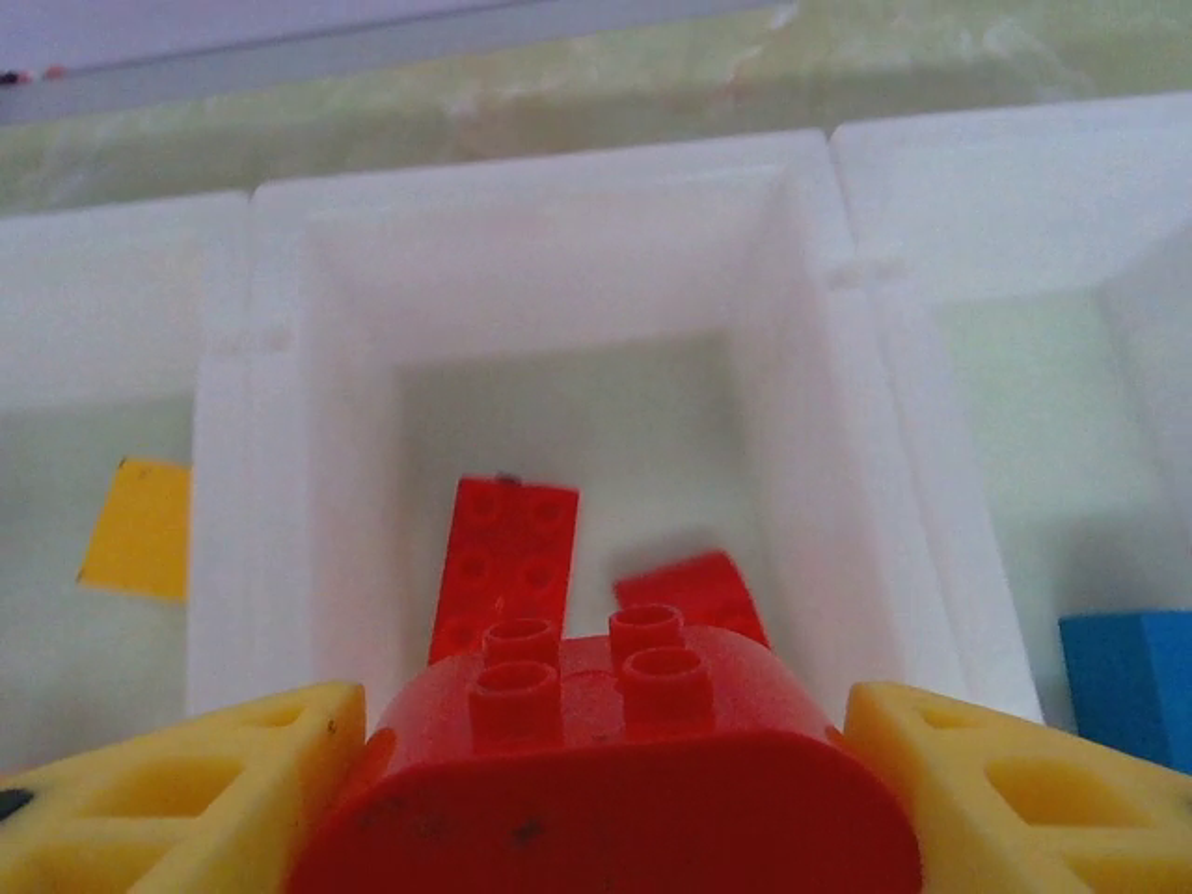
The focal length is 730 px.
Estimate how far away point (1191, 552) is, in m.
0.206
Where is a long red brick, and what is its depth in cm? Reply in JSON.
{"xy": [503, 559], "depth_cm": 18.2}
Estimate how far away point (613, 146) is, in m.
0.246
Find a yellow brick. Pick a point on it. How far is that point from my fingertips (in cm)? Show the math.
Where the fingertips would meet: at (604, 675), depth ≈ 9.5 cm
Yellow brick: at (135, 529), depth ≈ 17.5 cm
Forward = object depth − fingertip depth = 17.5 − 9.5 = 8.0 cm
Right of the fingertips ≈ -11.2 cm
Down from the fingertips ≈ -1.0 cm
Total distance = √(forward² + right² + down²) = √(8.0² + (-11.2)² + (-1.0)²) = 13.8 cm
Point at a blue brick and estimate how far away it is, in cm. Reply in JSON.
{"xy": [1131, 680], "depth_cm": 17.3}
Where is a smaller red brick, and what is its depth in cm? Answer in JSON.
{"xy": [693, 593], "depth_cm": 18.5}
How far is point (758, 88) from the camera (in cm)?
25.4
